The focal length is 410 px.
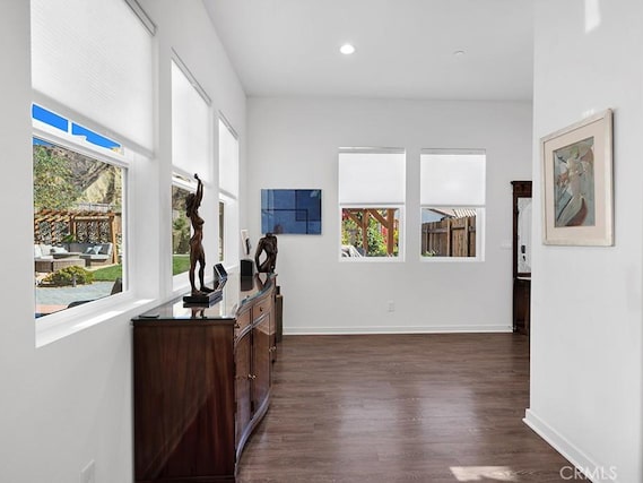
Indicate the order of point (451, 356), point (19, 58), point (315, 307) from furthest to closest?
point (315, 307), point (451, 356), point (19, 58)

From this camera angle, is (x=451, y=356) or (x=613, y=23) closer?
(x=613, y=23)

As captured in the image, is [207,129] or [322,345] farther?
[322,345]

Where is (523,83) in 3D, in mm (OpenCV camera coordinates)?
(2394, -1870, 4761)

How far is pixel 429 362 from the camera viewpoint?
4151mm

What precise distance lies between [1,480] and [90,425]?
0.48m

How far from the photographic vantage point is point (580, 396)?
2.27 m

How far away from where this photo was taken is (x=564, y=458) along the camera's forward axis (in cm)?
234

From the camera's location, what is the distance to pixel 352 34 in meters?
3.64

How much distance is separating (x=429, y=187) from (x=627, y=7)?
356 cm

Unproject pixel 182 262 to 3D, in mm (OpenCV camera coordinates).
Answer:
(-1043, 161, 3098)

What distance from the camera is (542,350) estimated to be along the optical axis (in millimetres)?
2684

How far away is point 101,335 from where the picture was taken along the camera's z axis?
1712 mm

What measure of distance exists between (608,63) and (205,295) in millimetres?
2511

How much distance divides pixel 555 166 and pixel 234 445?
2470 mm

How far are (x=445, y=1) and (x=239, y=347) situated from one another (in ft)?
9.62

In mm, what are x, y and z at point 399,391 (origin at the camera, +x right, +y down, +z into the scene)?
(644, 1237, 3343)

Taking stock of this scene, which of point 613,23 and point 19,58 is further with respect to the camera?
point 613,23

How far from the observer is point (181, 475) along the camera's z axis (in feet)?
6.70

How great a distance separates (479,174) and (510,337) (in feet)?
7.16

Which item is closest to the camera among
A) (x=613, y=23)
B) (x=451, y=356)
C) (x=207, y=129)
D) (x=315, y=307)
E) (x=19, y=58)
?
(x=19, y=58)

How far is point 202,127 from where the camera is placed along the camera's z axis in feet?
11.3

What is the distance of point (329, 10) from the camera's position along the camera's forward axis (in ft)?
10.7
